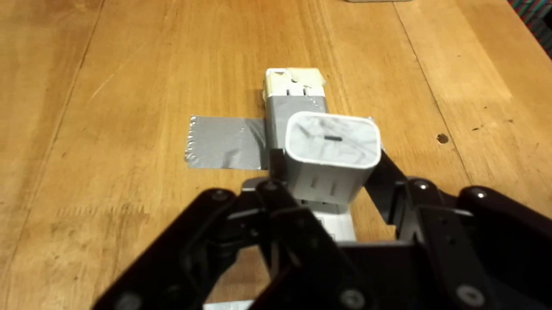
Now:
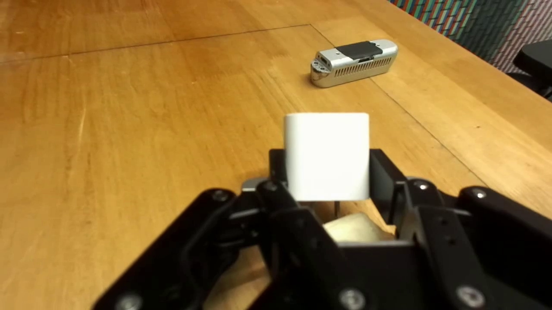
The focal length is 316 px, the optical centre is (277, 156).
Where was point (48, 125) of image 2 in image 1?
out of view
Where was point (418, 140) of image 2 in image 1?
[400, 52]
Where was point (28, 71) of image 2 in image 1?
out of view
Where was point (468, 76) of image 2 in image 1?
[485, 18]
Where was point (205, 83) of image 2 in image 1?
out of view
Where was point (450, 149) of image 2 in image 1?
[421, 63]
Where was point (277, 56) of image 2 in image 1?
out of view
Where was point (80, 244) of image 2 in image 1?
[164, 52]
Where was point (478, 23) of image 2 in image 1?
out of view
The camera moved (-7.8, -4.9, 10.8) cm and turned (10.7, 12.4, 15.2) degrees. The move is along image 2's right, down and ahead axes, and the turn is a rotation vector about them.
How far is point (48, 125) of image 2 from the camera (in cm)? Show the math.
Same point in image 1: out of view, so can't triangulate
Estimated depth ~ 21.4 cm
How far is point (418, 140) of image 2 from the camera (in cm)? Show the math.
Same point in image 1: (400, 52)
Lens distortion: small
With the camera's turn undone = (400, 52) rotated by (-10.7, -12.4, -15.2) degrees = (302, 100)
Parallax in x = 302 - 418 = -116 px
Pixels from centre = 302 - 277 = 25 px
Depth = (focal length * move right - pixels from centre * move ahead) / parallax = (316 * (-7.8) - 25 * 10.8) / (-116) = (-2464.8 - 270) / (-116) = -2734.8 / (-116) = 23.6 cm
